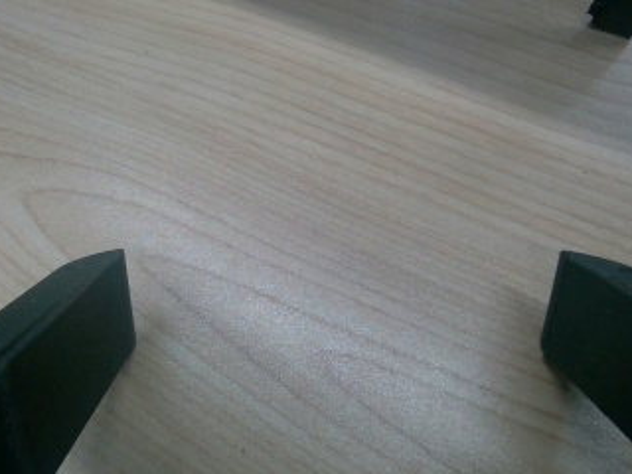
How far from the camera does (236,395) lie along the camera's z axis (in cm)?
7.1

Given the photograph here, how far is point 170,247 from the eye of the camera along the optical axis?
83 mm

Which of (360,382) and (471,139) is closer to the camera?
(360,382)

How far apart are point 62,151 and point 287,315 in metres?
0.06

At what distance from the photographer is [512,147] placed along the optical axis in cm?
9.5

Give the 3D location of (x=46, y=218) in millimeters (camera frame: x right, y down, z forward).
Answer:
(-55, -4, 85)

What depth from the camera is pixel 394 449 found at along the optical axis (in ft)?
0.22

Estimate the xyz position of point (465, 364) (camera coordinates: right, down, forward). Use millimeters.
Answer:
(25, 22, 74)

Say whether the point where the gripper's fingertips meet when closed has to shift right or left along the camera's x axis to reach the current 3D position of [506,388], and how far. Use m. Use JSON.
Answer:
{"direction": "right", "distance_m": 0.028}

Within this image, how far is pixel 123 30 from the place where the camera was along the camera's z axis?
0.11 meters

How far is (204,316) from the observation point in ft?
0.25

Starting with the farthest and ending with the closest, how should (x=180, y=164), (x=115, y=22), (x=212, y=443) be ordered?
(x=115, y=22) → (x=180, y=164) → (x=212, y=443)

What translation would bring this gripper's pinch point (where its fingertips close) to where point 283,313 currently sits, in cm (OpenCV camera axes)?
(-1.0, 0.7, -3.5)

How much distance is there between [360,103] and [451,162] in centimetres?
2.5

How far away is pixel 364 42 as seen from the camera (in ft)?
0.36

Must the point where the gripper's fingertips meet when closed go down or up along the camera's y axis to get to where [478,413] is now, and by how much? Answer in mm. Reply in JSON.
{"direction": "down", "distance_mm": 22}

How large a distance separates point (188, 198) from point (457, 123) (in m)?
0.06

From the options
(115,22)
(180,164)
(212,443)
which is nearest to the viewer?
(212,443)

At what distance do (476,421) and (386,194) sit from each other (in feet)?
0.15

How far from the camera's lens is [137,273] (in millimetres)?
80

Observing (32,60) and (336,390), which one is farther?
(32,60)

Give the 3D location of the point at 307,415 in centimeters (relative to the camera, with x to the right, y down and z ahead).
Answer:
(-0.2, 2.9, 7.0)

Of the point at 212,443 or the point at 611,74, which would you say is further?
the point at 611,74

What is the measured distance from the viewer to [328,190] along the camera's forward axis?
3.52 inches

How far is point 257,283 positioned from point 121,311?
0.081ft

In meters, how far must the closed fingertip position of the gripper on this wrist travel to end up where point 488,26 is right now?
0.07

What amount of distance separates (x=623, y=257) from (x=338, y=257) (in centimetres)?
5.4
